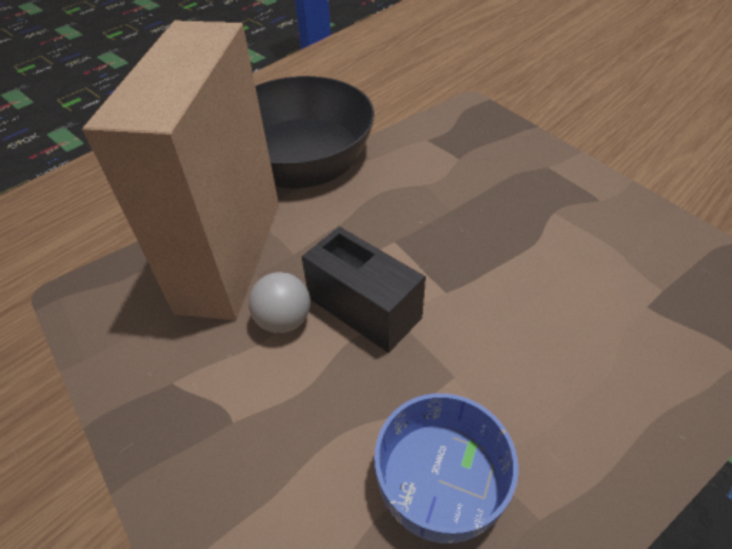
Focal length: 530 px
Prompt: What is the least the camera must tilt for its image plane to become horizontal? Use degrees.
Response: 41

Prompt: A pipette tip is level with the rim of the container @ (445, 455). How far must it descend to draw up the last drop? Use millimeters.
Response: 28

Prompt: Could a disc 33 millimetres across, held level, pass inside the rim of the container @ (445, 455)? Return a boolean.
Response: True

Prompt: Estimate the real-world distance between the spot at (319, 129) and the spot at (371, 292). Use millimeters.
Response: 244

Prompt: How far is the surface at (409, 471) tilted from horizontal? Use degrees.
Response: 0

